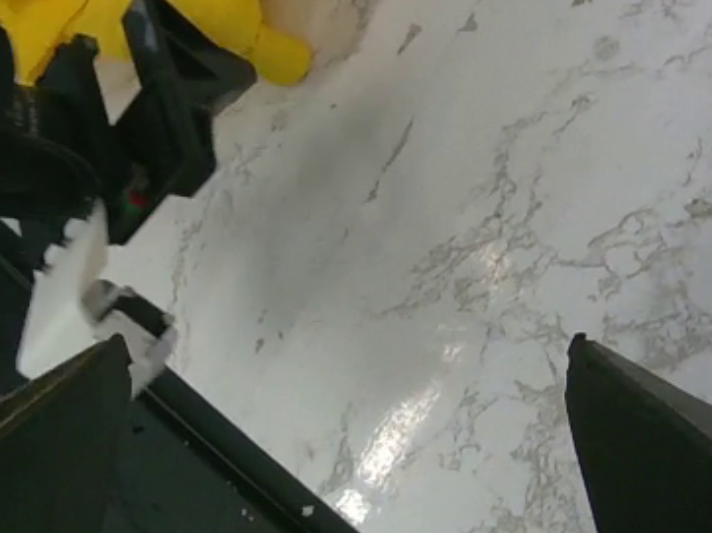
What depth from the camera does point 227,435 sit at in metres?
0.46

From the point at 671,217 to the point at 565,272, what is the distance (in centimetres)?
5.6

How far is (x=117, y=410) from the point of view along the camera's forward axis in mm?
142

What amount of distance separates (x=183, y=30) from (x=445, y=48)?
147mm

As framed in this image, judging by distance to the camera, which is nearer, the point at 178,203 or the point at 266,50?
the point at 266,50

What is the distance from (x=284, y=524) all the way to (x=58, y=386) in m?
0.34

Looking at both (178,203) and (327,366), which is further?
(178,203)

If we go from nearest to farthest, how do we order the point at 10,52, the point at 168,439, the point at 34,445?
the point at 34,445
the point at 10,52
the point at 168,439

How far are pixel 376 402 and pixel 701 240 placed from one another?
181 mm

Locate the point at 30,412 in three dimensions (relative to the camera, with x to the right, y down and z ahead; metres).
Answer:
(-0.045, 0.020, 0.107)

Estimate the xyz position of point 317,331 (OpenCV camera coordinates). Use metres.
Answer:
(-0.022, 0.037, 0.437)

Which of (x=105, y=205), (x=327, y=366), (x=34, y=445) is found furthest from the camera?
(x=327, y=366)

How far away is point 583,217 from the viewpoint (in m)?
0.38

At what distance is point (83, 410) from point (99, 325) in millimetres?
170

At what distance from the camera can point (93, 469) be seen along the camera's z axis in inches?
5.11

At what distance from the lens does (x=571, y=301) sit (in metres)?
0.38

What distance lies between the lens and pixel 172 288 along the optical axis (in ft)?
1.61

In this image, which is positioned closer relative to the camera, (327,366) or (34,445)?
(34,445)

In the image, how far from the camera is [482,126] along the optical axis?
16.23 inches

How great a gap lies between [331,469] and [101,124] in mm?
218

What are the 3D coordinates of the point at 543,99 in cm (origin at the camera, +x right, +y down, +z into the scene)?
(9.8, -8.7, 39.9)

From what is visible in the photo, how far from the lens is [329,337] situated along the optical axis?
1.423ft

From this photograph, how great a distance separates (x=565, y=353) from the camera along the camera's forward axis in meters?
0.37
